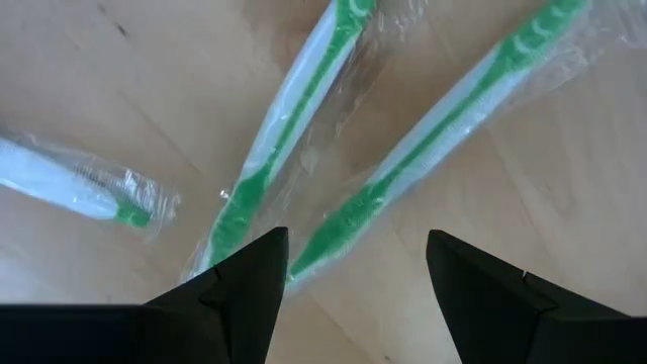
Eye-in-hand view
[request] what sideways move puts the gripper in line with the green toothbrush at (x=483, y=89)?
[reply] 37 millimetres right
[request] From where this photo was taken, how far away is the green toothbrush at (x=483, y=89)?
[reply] around 99 millimetres
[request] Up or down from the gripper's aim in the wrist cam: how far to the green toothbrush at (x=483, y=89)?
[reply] 49 millimetres up
